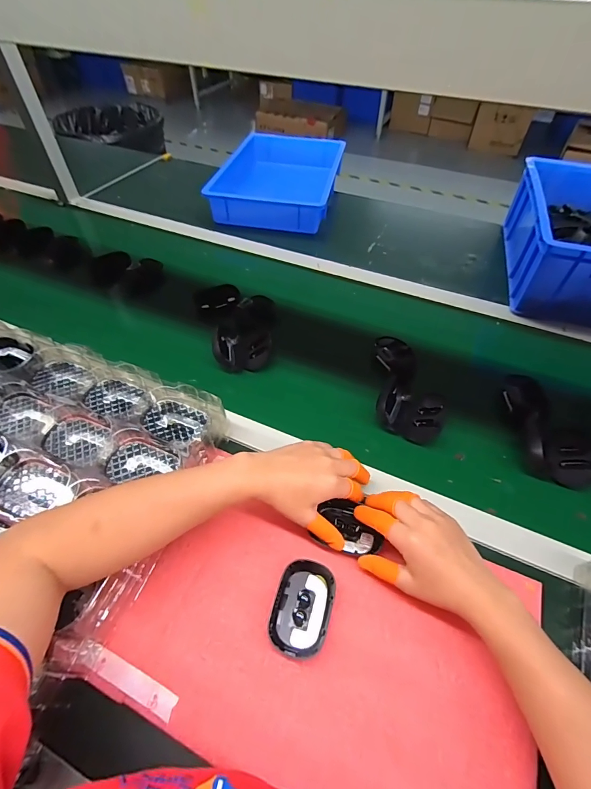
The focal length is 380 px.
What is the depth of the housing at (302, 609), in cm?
39.8
